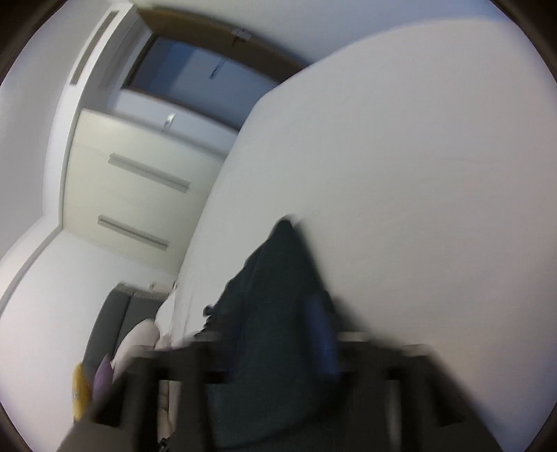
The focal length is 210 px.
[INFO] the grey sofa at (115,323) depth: 55 in
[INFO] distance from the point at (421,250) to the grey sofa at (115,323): 85 in
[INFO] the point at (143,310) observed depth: 67 in
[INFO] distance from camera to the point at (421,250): 3 in
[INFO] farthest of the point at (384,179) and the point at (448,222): the point at (384,179)
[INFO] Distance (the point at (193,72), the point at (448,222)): 135 in
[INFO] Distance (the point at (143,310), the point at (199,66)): 126 in
